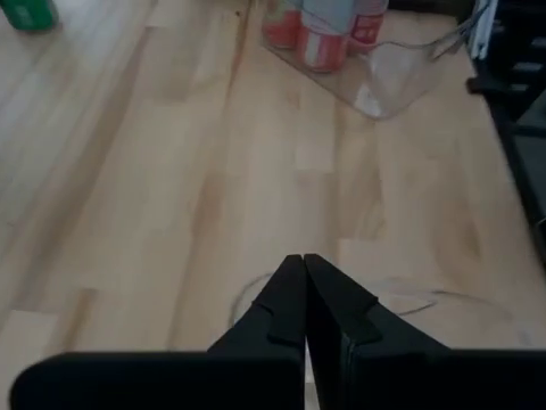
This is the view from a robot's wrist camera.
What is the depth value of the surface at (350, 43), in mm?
479 mm

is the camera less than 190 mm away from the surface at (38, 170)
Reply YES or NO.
NO

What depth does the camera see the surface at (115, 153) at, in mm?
395 mm

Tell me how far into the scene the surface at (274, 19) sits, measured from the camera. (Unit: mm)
476 mm

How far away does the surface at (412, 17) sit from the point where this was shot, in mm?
591 mm

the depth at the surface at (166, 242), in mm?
340 mm

